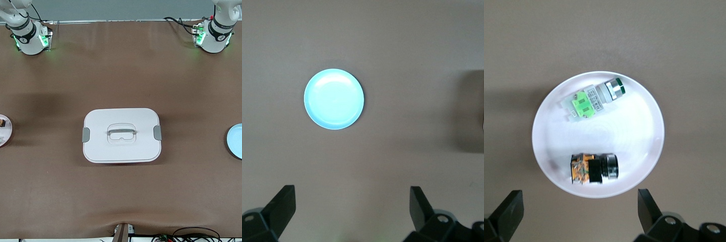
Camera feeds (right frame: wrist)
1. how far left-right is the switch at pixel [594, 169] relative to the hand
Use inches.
0.5 in to the right.
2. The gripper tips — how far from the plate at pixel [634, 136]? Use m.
Approx. 0.153 m.
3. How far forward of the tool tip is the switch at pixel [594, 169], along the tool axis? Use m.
Approx. 0.104 m.
